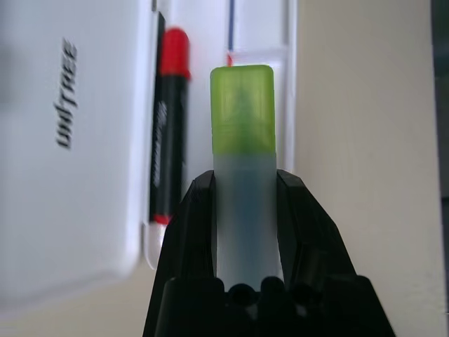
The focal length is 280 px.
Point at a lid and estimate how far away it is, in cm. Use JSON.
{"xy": [242, 90], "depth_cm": 10.6}
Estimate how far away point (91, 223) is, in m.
0.14
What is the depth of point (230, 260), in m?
0.11
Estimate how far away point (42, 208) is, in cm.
12.6
